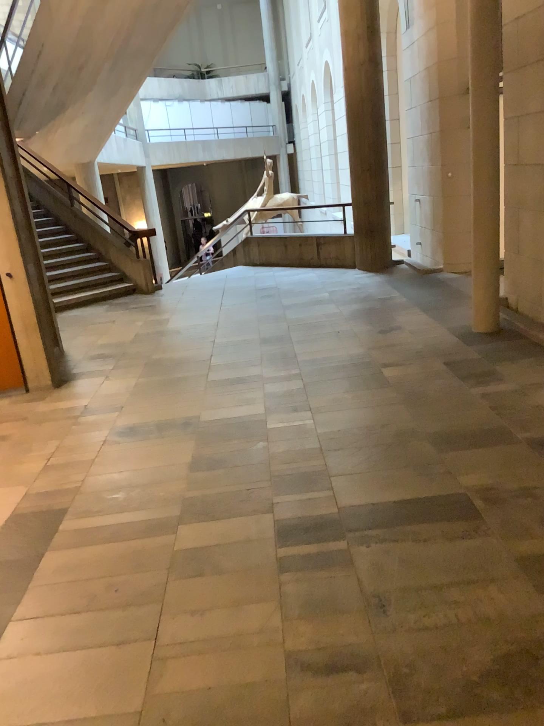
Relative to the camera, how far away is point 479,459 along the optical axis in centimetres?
310

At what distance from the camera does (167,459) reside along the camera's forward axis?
3.56 metres

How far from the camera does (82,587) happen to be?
2480 mm

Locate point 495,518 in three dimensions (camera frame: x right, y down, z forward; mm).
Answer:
(963, 701, 2582)

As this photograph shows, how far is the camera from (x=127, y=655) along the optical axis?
6.83 feet

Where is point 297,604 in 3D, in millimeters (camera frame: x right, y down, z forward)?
(99, 918, 2227)

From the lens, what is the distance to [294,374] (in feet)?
15.5

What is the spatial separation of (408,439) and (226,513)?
1154 millimetres

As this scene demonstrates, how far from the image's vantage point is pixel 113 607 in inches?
92.0

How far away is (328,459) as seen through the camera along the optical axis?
10.9 ft

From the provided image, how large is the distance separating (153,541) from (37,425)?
2.02 m

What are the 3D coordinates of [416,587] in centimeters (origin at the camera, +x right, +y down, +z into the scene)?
(54, 86, 224)

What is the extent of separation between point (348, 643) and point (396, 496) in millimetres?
956

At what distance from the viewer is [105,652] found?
2109 mm

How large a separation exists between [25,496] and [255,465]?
127 cm

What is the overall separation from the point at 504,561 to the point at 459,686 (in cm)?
64

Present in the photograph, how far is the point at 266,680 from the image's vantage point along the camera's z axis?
1909 mm

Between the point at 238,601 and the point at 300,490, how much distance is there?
0.83 m
